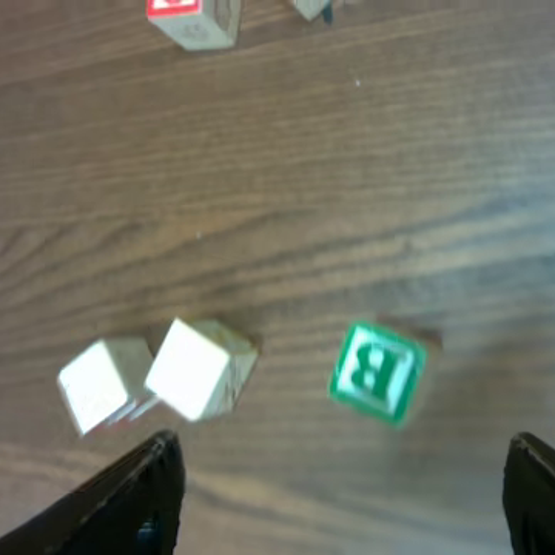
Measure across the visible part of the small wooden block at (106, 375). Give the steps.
Actual size: about 3.5 cm
Endpoints: (95, 343), (121, 419)
Apparent size = sqrt((121 - 95)^2 + (419 - 343)^2) = 80 px
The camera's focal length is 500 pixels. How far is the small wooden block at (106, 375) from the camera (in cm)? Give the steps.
Distance from the camera = focal length * actual size / apparent size = 500 * 3.5 / 80 = 21.9 cm
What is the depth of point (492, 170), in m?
0.20
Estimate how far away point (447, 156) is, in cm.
20.3
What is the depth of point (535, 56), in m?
0.20
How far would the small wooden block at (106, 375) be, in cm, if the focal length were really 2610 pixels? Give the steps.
Distance from the camera = focal length * actual size / apparent size = 2610 * 3.5 / 80 = 114.2 cm
